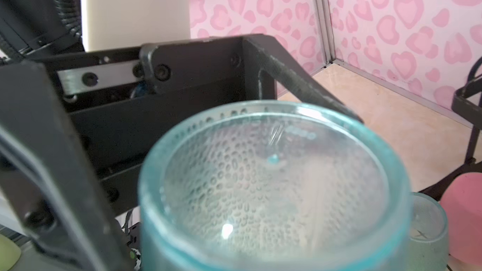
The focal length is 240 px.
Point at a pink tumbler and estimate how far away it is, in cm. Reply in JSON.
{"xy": [479, 202], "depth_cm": 27.1}
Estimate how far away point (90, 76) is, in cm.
9.9
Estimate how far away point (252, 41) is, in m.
0.128
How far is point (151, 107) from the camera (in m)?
0.107
